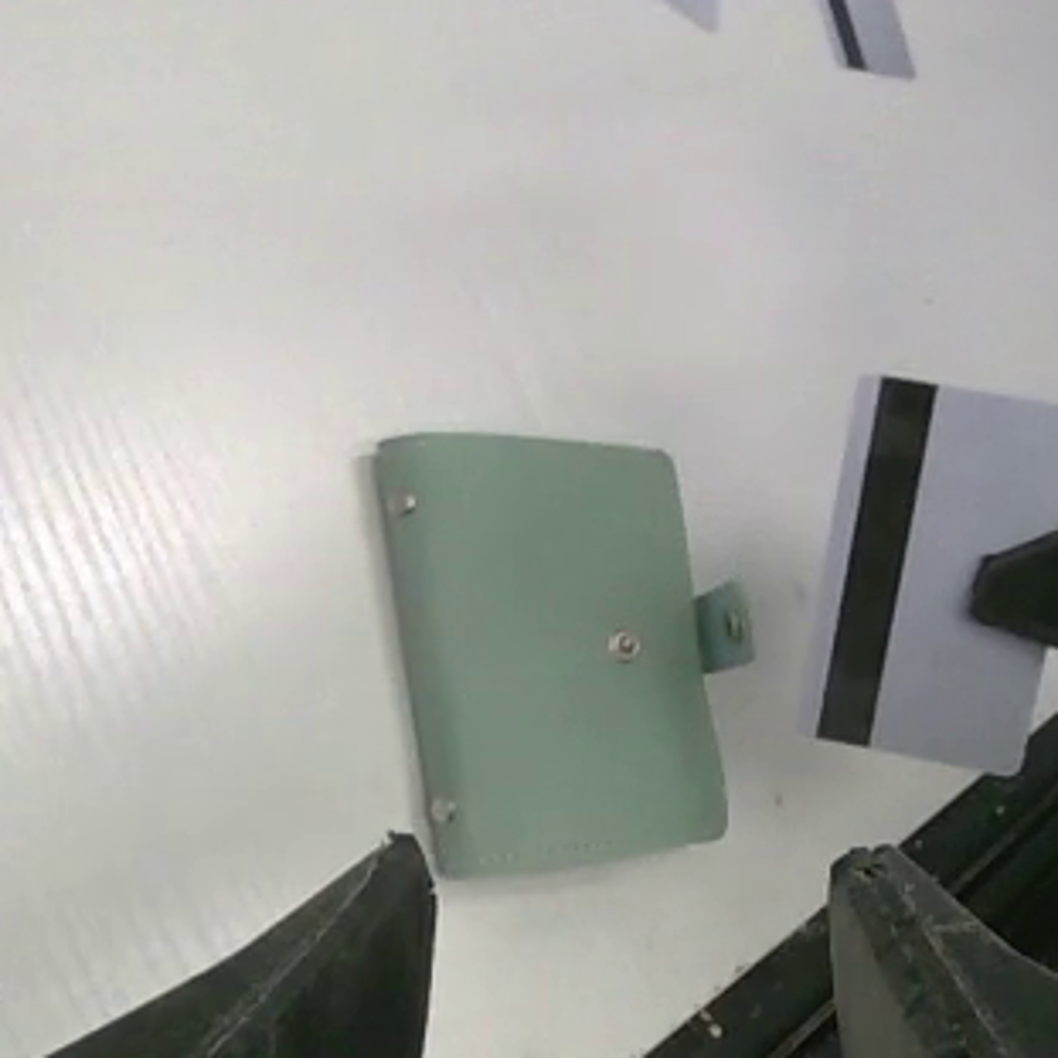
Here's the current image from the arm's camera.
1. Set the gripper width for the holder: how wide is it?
My estimate is 8.8 centimeters.
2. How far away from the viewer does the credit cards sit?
Approximately 30.1 centimeters.
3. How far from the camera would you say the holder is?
31.9 centimeters.
